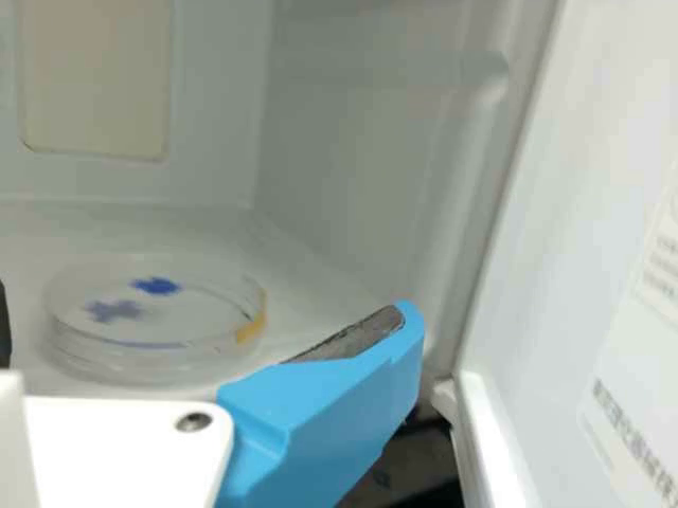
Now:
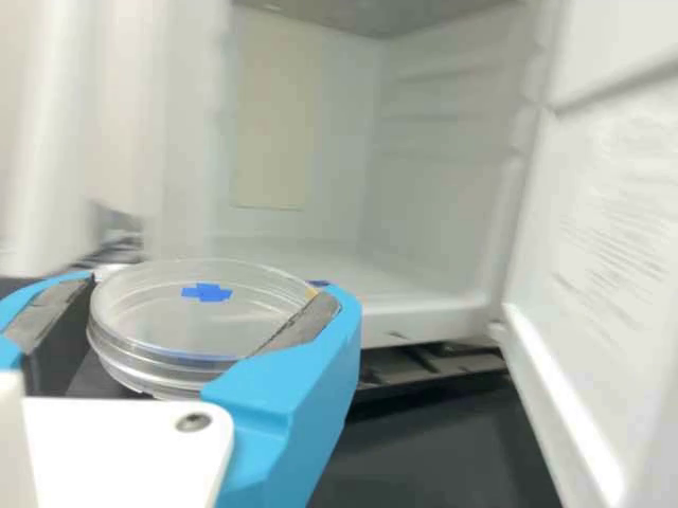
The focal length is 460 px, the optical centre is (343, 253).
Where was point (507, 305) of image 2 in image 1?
[465, 373]
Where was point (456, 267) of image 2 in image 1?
[382, 279]
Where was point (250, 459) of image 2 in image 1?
on the gripper
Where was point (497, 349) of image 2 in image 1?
[443, 424]
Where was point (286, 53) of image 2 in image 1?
out of view
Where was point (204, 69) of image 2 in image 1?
out of view
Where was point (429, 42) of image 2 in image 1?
out of view
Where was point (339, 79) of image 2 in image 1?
out of view
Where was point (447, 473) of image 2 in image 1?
out of view
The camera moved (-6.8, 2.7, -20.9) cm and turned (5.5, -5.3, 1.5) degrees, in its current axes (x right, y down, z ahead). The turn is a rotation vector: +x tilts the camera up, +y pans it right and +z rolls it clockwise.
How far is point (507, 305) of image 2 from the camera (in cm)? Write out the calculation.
In image 1: (465, 373)
Lens distortion: small
Without the rotation = (465, 373) rotated by (-5.5, 5.3, -1.5) degrees = (520, 422)
Parallax in y = 422 − 305 = 117 px
Pixels from centre = 422 − 253 = 169 px
Depth = (focal length × move down − pixels from centre × move ahead) / parallax = (460 × 2.7 − 169 × (-20.9)) / 117 = (1242 − (-3532.1)) / 117 = 4774.1 / 117 = 40.8 cm
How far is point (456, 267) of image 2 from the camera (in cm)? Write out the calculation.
In image 1: (382, 279)
Lens distortion: small
Without the rotation = (382, 279) rotated by (-5.5, 5.3, -1.5) degrees = (427, 323)
Parallax in y = 323 − 267 = 56 px
Pixels from centre = 323 − 253 = 70 px
Depth = (focal length × move down − pixels from centre × move ahead) / parallax = (460 × 2.7 − 70 × (-20.9)) / 56 = (1242 − (-1463)) / 56 = 2705 / 56 = 48.3 cm
